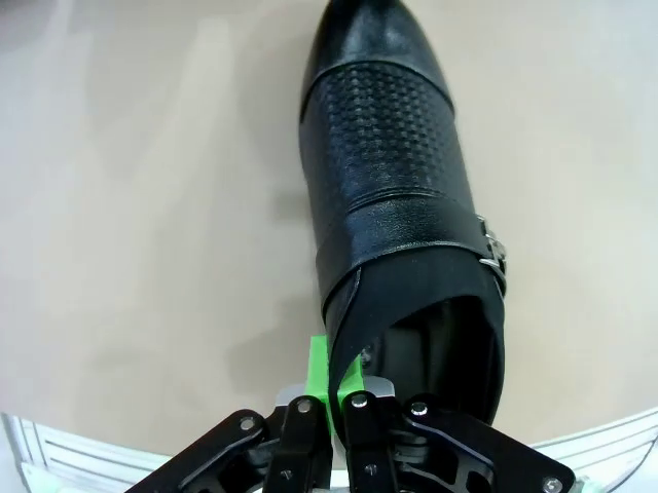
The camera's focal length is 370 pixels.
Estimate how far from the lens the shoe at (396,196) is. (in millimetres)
127 mm.
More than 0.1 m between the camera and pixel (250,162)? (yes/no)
Yes.
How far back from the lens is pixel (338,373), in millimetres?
112 mm.
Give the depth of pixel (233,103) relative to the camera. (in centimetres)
20.6 cm.
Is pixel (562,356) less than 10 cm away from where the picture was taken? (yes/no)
No.
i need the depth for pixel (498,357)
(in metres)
0.127 m.
